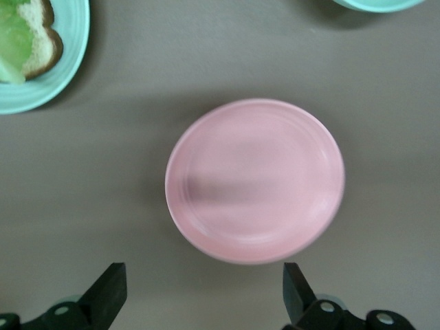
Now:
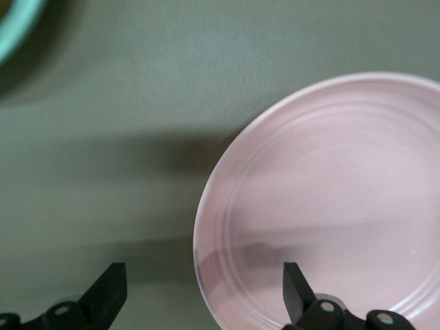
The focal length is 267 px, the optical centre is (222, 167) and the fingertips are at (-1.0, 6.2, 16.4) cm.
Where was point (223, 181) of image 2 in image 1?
[188, 145]
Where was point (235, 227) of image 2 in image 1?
[192, 170]
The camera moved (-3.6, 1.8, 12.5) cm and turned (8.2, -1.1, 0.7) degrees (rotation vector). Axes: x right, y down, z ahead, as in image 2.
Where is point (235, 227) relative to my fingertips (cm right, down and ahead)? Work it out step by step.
Same point in image 1: (192, 170)
Lens distortion: small
Without the rotation = (192, 170) rotated by (-8.2, 1.1, -0.7) degrees = (197, 209)
Parallax in x = 197 - 235 = -38 px
Pixels from centre = 197 - 222 = -25 px
Depth = (focal length * move right - pixels from centre * move ahead) / parallax = (267 * (-3.6) - (-25) * 12.5) / (-38) = (-961.2 - (-312.5)) / (-38) = -648.7 / (-38) = 17.1 cm
Right of the camera = (x - centre x) * depth / focal length = (235 - 222) * 17.1 / 267 = 0.8 cm
Down from the camera = (y - centre y) * depth / focal length = (227 - 167) * 17.1 / 267 = 3.8 cm
From the fingertips = (right, down, depth) - fingertips = (0.8, 3.8, 17.1) - (-1.0, 6.2, 16.4) = (1.8, -2.4, 0.7) cm
If I closed now, would that point be between the fingertips? no
